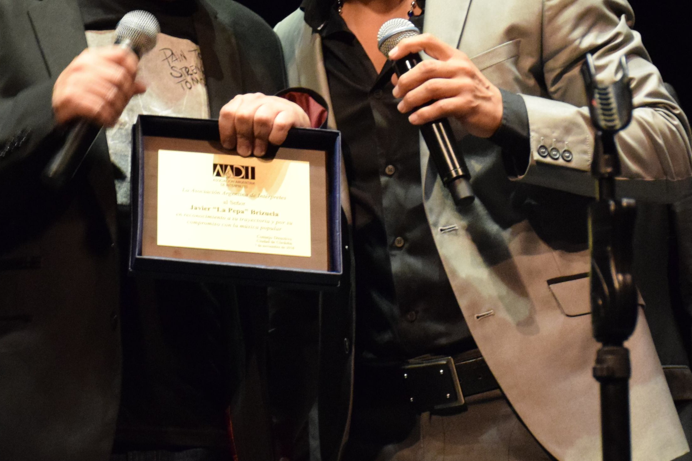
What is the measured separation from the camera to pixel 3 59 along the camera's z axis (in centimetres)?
190

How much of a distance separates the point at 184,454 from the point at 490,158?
22.0 inches

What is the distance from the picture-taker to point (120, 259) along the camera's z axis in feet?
5.98

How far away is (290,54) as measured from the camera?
2197mm

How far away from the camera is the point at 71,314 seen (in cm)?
177

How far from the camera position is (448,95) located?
1.72m

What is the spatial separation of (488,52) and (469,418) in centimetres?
50

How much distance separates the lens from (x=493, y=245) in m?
1.91

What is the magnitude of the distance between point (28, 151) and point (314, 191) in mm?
343

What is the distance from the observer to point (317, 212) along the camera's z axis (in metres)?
1.80

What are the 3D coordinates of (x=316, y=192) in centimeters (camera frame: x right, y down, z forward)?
(-4, -5, 181)

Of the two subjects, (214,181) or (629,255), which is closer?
(629,255)

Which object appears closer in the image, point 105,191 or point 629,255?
point 629,255

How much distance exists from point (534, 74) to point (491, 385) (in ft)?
1.51

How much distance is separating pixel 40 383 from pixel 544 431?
0.62 meters

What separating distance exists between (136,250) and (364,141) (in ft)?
1.47

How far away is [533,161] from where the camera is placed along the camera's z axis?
1.80 meters

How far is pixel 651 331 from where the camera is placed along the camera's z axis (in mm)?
2673

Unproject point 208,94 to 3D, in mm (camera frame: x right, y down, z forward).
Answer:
(-183, -184, 1982)

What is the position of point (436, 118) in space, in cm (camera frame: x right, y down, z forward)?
(11, -13, 173)
